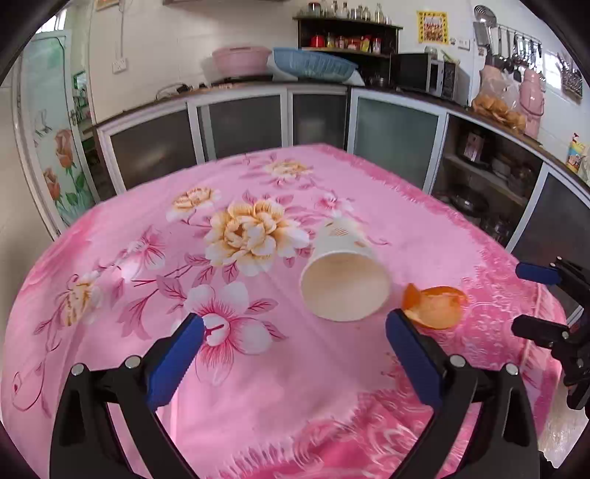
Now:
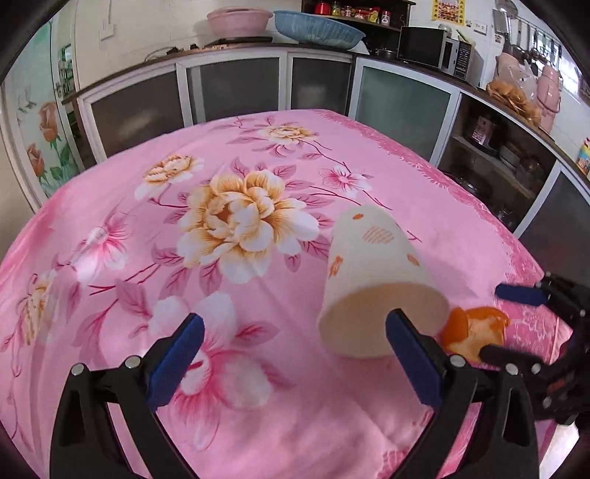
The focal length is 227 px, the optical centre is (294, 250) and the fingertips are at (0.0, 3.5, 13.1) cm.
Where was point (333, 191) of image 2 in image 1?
[322, 212]
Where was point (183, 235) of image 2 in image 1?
[209, 245]
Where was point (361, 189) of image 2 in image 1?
[345, 210]
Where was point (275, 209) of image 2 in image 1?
[277, 227]
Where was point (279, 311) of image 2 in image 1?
[278, 292]
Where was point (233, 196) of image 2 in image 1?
[245, 219]
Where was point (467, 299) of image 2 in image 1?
[430, 286]
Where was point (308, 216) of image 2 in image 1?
[301, 232]
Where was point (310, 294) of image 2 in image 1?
[300, 281]
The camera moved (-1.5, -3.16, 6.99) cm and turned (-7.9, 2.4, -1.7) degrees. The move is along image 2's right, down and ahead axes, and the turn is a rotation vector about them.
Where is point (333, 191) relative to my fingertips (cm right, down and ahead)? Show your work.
Match in image 1: (322, 212)
Lens distortion: too large to triangulate
Depth by eye: about 24.6 cm
Right of the camera: about 4.3 cm
Down from the camera: about -6.6 cm
Offset = (right, down, depth) - fingertips = (4.3, -6.6, 24.6) - (0.0, 3.5, 13.1) = (4.3, -10.1, 11.5) cm
If I closed now, would that point be between the fingertips? no
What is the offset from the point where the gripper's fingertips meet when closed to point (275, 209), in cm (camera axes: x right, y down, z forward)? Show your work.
Match in image 1: (277, 227)
Lens distortion: small
With the camera's turn undone = (277, 227) rotated by (7.9, -2.4, 1.7) degrees = (268, 194)
Shift in y = 194 - 209 = -15 px
Pixels from centre = 194 - 250 = -56 px
Depth = (focal length * move down - pixels from centre * move ahead) / shift = (227 * (-3.16) - (-56) * 6.99) / (-15) = (-717.32 - (-391.44)) / (-15) = -325.88 / (-15) = 21.7 cm
Right of the camera = (x - centre x) * depth / focal length = (275 - 294) * 21.7 / 227 = -1.8 cm
Down from the camera = (y - centre y) * depth / focal length = (209 - 250) * 21.7 / 227 = -3.9 cm
Offset = (right, down, depth) - fingertips = (-1.8, -3.9, 21.7) - (0.0, 3.5, 13.1) = (-1.8, -7.4, 8.6) cm
If I closed now, would that point be between the fingertips? no
